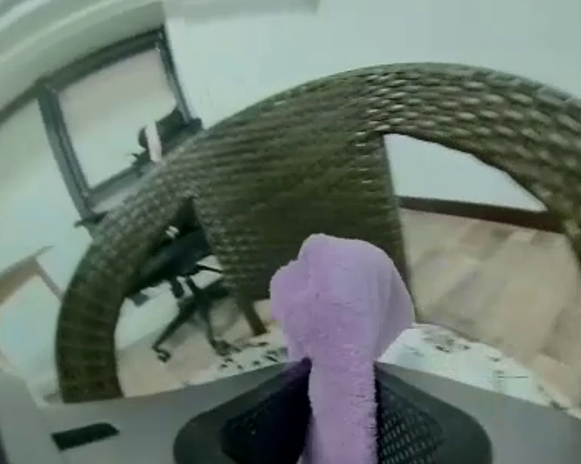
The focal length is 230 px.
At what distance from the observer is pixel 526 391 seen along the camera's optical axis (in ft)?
0.273

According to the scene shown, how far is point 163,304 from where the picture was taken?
145.6 centimetres

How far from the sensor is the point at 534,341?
399 mm

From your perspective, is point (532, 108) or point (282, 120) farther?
point (282, 120)

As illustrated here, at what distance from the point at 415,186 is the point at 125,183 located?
191.5cm

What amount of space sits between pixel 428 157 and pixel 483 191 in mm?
391

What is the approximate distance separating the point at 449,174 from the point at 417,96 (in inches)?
48.87

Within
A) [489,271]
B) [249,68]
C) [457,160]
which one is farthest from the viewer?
[249,68]

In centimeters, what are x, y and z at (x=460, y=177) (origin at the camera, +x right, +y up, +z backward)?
(92.8, 32.2, -106.8)

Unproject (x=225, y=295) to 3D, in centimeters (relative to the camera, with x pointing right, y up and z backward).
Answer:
(-34.4, -32.5, -118.7)

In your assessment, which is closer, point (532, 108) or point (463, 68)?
point (532, 108)

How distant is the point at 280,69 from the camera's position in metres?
1.418

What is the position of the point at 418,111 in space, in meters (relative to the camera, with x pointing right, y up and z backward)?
(0.118, 0.119, -0.189)

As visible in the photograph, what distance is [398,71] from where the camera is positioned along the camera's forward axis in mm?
200

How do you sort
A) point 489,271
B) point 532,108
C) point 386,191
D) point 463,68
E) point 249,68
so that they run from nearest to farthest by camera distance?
1. point 532,108
2. point 463,68
3. point 386,191
4. point 489,271
5. point 249,68

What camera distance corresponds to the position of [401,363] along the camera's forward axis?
0.577 feet

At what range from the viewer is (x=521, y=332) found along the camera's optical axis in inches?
17.53

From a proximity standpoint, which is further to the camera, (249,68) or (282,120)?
(249,68)

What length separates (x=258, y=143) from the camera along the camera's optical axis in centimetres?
30.9

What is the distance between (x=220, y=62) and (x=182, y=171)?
139.2 centimetres

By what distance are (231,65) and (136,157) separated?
79.9cm

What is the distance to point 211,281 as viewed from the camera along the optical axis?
4.113 feet

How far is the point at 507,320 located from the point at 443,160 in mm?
959
